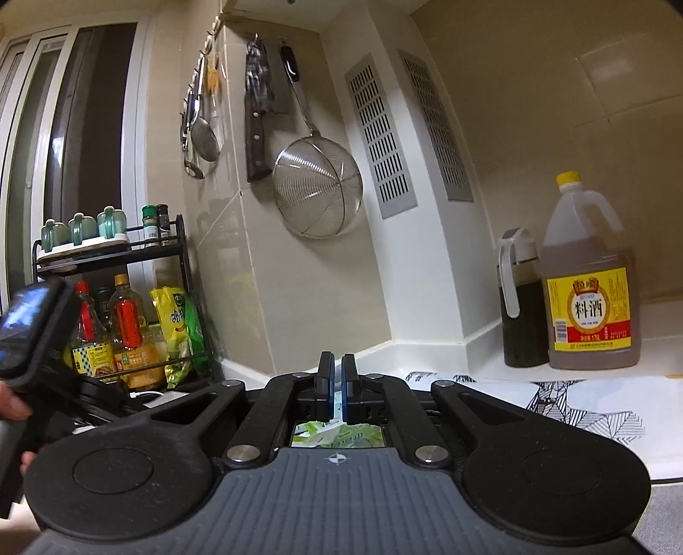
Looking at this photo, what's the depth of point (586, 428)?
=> 7.1 inches
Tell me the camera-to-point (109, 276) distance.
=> 28.7 inches
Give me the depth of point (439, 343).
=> 18.1 inches
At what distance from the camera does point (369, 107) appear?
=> 19.5 inches
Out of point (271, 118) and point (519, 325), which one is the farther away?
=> point (271, 118)
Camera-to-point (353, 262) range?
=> 20.5 inches
